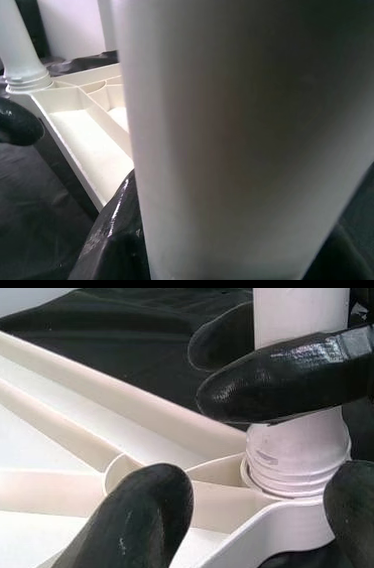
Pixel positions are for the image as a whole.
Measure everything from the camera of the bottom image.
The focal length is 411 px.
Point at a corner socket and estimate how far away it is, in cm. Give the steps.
Pixel: (297, 470)
Edges: (241, 469), (350, 446)
Size in the image = √((350 - 241)² + (469 - 446)²) = 111 px
Physical size ≈ 5.0 cm
Distance = focal length × physical size / size in the image = 411 × 5.0 / 111 = 18.5 cm
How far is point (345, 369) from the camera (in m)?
0.12
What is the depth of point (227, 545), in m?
0.16
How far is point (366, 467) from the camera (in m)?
0.09
